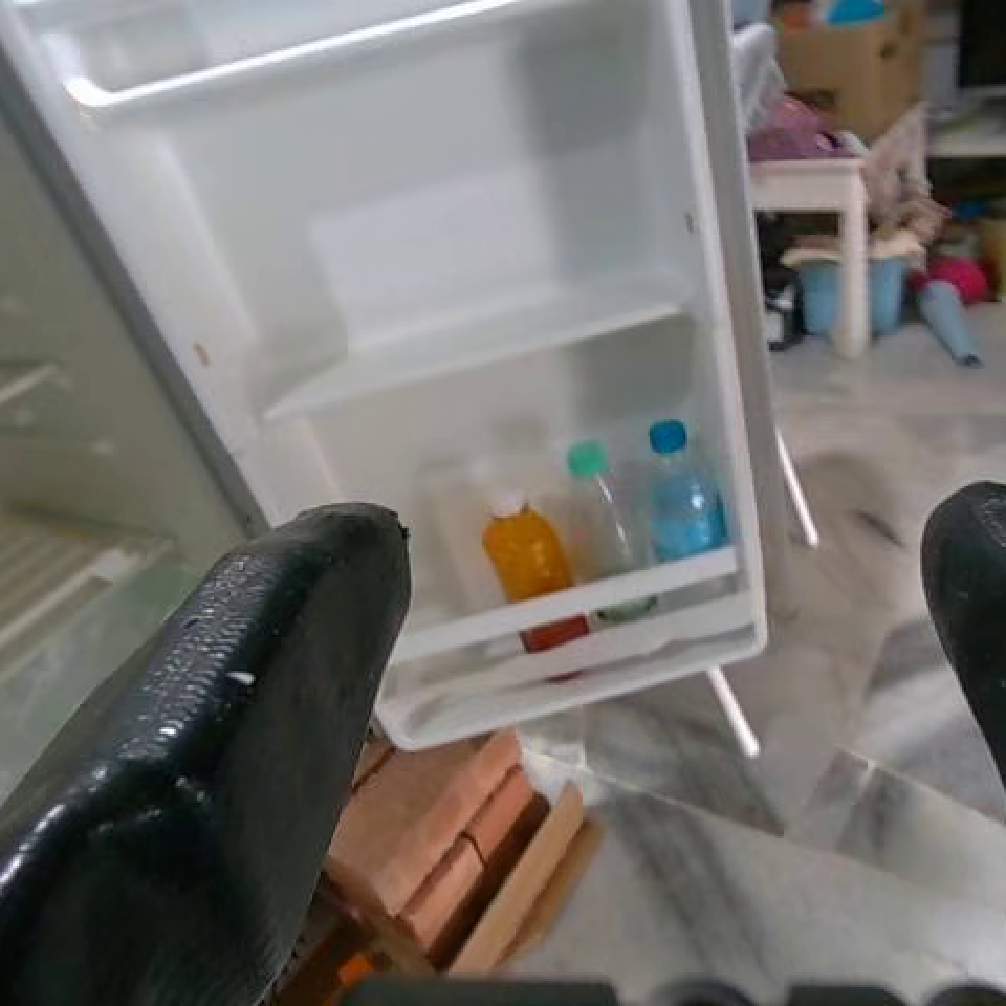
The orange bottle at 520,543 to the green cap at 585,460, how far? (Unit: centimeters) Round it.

The vector from the orange bottle at 520,543 to the green cap at 585,460 has a length of 9 cm.

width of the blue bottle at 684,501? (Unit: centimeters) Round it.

In reality, the blue bottle at 684,501 is 5 cm wide.

